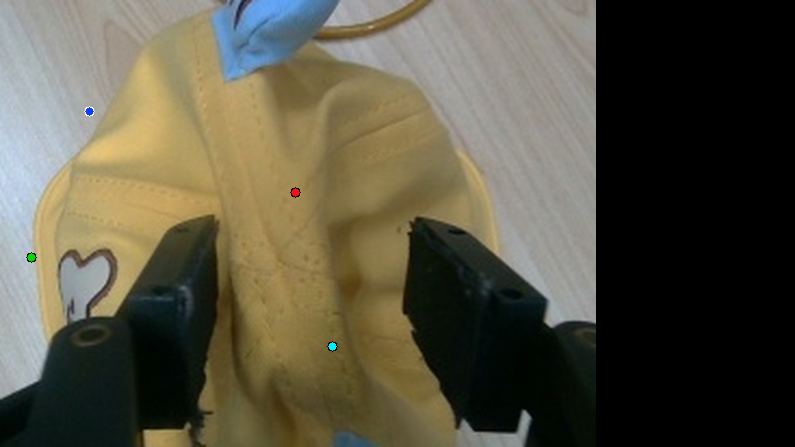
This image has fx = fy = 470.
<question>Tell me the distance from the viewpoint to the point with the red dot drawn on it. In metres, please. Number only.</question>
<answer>0.095</answer>
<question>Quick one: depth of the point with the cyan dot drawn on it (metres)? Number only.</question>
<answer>0.091</answer>
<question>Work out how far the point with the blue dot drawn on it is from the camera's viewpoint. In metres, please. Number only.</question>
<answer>0.214</answer>
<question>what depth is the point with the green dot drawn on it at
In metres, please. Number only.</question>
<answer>0.203</answer>
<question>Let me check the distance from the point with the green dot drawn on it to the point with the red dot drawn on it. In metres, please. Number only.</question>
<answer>0.163</answer>
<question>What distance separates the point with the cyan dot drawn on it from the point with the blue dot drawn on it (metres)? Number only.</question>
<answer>0.178</answer>
